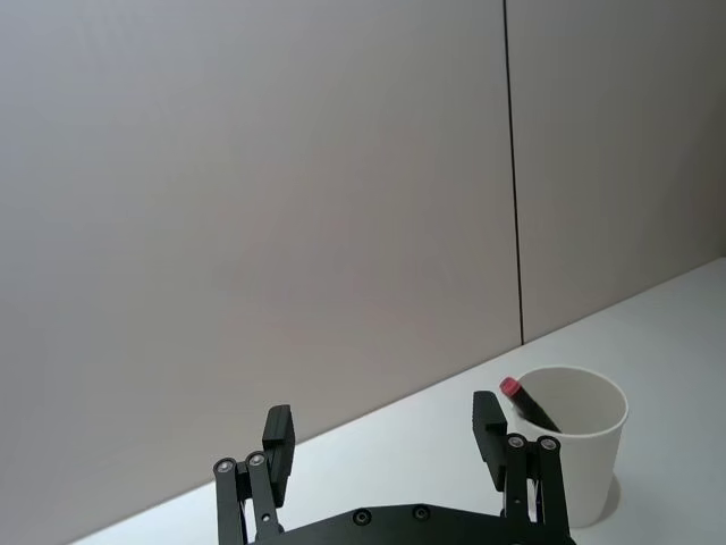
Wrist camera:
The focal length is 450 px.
> From this vantage point, how far off is the surface at column 93, row 308 (centimetres)? Round it. Format: JSON
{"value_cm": 39}
> How far into the scene is the surface at column 59, row 385, counting from the camera (centimetres)? Round it. Format: JSON
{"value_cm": 39}
> Please report the distance between the lens and the surface at column 589, row 124. Use centimetres. Round it. Format: JSON
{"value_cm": 56}
> Looking at this photo, what's the depth of the surface at column 487, row 190 (centimetres)? Round it. Format: JSON
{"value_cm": 53}
> I want to know how far the surface at column 374, row 399 is from the camera. Use centimetres. Round it. Format: JSON
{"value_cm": 55}
> Tell which is farther away: the surface at column 647, row 35 or the surface at column 501, row 450. Format: JSON
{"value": "surface at column 647, row 35"}
> Straight-line distance, the surface at column 487, row 190 to the surface at column 93, row 308 (centimetres)? Round it. Format: JSON
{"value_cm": 43}
> dist the surface at column 374, row 399 to the surface at column 647, row 35 (centimetres)? Round it. Format: JSON
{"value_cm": 56}
